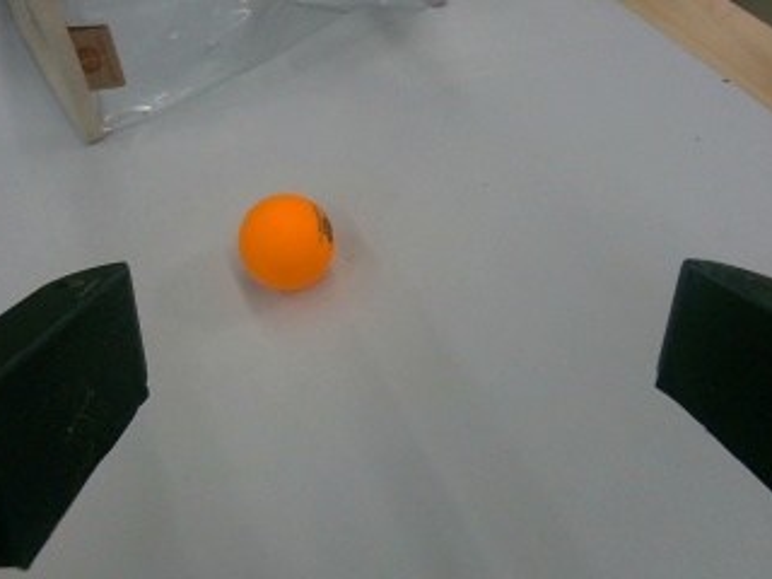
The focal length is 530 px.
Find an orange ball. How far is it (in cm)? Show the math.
Location: (288, 242)
Edge pixels: (287, 194), (287, 290)
Span in the image = 290 − 194 = 96 px
Physical span ≈ 3.9 cm
Depth = focal length × physical span / span in the image = 530 × 3.9 / 96 = 21.5 cm
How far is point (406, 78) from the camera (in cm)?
30.4
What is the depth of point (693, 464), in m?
0.195
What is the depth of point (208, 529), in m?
0.185
